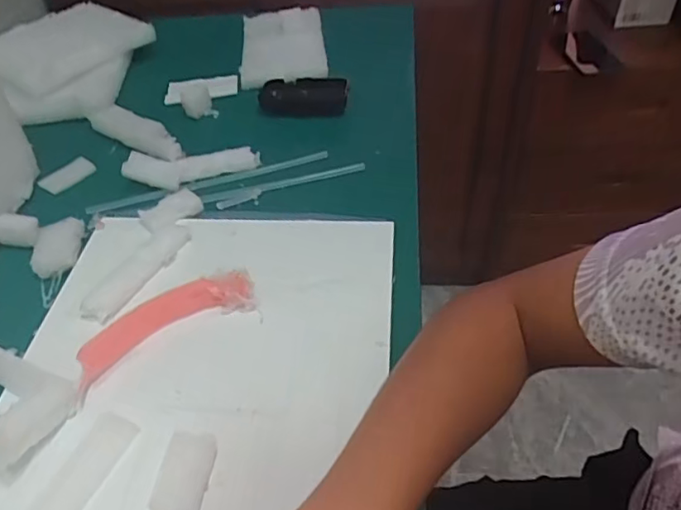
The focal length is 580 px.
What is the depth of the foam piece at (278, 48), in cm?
81.6
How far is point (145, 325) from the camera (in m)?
0.46
